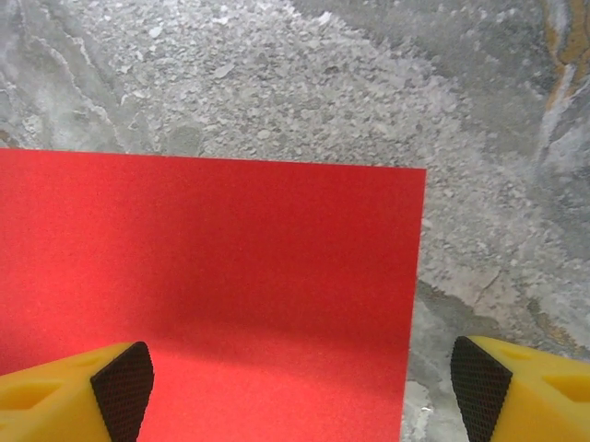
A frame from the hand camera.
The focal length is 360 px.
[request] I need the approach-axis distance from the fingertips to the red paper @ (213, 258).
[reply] Ignoring sideways offset, the red paper @ (213, 258) is ahead of the fingertips along the gripper's axis by 2.0 cm.
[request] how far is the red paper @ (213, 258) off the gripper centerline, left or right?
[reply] Measured left/right from the fingertips, the red paper @ (213, 258) sits 2.5 cm left.
